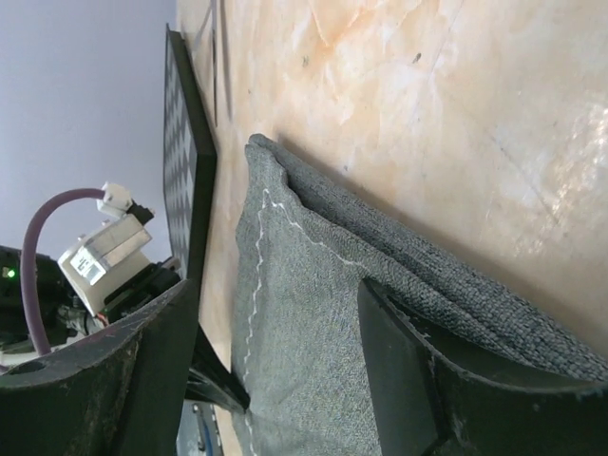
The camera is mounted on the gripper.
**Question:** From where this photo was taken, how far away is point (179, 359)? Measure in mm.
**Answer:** 119

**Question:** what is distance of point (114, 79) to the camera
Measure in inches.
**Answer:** 27.6

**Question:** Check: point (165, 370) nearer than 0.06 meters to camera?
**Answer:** no

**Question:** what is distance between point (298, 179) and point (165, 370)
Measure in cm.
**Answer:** 11.0

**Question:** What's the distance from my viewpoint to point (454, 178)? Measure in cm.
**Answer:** 11.4

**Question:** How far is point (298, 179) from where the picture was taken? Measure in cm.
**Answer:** 19.1

